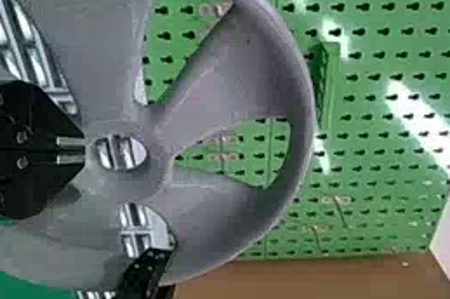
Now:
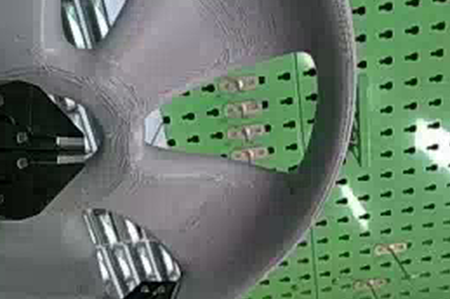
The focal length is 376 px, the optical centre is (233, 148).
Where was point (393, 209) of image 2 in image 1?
[344, 166]
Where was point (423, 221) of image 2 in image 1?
[368, 180]
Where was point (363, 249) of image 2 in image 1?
[312, 198]
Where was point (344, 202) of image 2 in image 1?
hidden
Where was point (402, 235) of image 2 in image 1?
[348, 190]
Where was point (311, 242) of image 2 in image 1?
hidden
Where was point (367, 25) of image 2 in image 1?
out of view
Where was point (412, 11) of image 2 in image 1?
out of view
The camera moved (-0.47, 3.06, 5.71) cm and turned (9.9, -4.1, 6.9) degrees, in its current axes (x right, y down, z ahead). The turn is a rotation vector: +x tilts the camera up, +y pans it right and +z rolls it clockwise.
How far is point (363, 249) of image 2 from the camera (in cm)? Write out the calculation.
In image 1: (312, 198)
Lens distortion: small
Without the rotation = (312, 198) rotated by (-9.9, 4.1, -6.9) degrees = (354, 256)
Disparity in x = 354 - 363 = -9 px, too small to triangulate
Estimated depth ≈ 89.0 cm
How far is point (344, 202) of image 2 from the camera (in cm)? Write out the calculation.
In image 1: hidden, so can't triangulate
Estimated depth ≈ 83.9 cm
